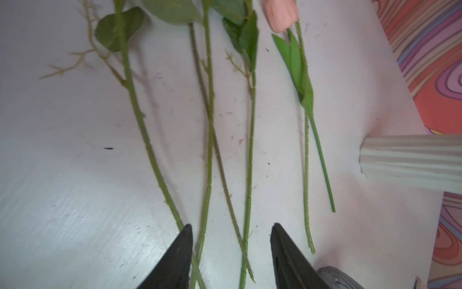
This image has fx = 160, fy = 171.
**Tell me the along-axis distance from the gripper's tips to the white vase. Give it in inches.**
About 5.8 inches along the axis.

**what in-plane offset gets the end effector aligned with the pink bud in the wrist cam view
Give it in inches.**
Adjust 2.4 inches right and 5.2 inches up.

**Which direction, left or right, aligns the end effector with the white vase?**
Right, that's it.

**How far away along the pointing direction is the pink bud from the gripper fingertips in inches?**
Approximately 6.9 inches.

